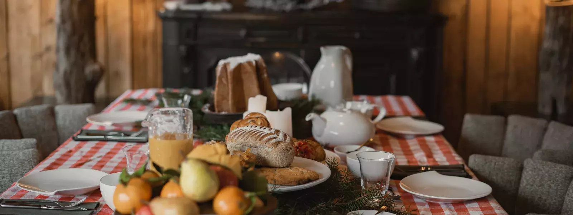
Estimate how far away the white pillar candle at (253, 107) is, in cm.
154.0
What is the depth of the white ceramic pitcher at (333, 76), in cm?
195.6
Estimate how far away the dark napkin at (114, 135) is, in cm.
162.8
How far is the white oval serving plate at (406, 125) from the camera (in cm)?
189.7
